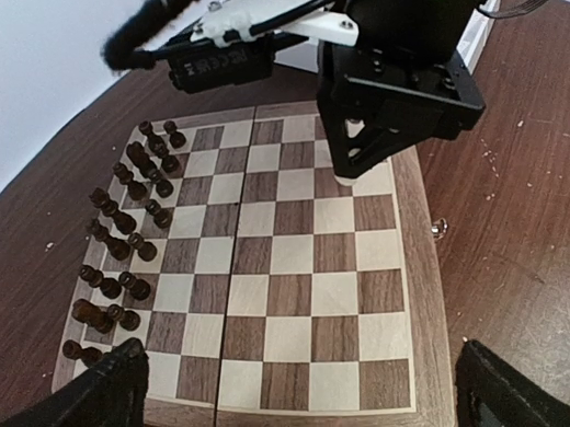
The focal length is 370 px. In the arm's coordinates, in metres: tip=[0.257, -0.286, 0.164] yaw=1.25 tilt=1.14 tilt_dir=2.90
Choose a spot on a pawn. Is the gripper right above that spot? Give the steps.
Pawn: at (127, 318)
Spot straight below the gripper: (340, 403)
Offset right in the image ≈ -0.146 m
Offset up in the image ≈ 0.050 m
Image right, in the arm's axes = (cos(yaw), sin(yaw)) = (cos(1.25), sin(1.25)) = (0.315, 0.949)
Image up, in the arm's axes = (-sin(yaw), cos(yaw)) = (-0.949, 0.315)
Move = offset right × image right + offset up × image up = -0.146 × (0.315, 0.949) + 0.050 × (-0.949, 0.315) = (-0.093, -0.123) m
New position = tip + move = (0.257, -0.286) + (-0.093, -0.123) = (0.164, -0.409) m
Distance to move = √((-0.093)² + (-0.123)²) = 0.154 m
Lined up (within 0.02 m)? 0.154 ≥ 0.02, so no
